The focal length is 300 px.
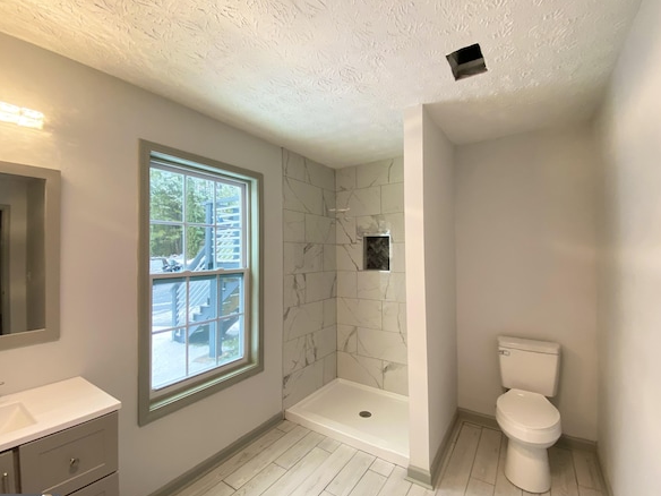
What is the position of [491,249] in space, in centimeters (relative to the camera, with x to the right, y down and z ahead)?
(138, 1, 247)

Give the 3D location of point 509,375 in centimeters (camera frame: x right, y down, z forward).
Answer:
(138, 97, 220)

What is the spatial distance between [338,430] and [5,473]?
1908mm

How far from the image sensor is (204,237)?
2202 mm

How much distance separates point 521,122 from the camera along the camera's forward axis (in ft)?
7.10

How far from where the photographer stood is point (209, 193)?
2.25m

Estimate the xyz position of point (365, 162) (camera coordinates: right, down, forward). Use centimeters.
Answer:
(38, -91, 316)

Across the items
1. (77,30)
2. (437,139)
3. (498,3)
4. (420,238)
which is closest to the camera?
(498,3)

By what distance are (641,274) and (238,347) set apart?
250 cm

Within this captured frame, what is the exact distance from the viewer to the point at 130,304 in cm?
170

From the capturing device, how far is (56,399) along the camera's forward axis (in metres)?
1.29

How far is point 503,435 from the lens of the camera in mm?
2325

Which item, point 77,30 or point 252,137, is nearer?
point 77,30

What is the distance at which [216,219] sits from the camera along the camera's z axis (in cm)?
229

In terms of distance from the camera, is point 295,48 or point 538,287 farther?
point 538,287

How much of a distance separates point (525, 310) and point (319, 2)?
8.09 feet

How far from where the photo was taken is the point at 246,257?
2.45m

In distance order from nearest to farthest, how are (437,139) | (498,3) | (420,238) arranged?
1. (498,3)
2. (420,238)
3. (437,139)

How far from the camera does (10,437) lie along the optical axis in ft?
3.29

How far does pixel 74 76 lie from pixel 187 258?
44.0 inches

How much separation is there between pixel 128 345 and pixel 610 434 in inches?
111

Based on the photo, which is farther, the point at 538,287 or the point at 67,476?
the point at 538,287

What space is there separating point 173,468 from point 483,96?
298 cm
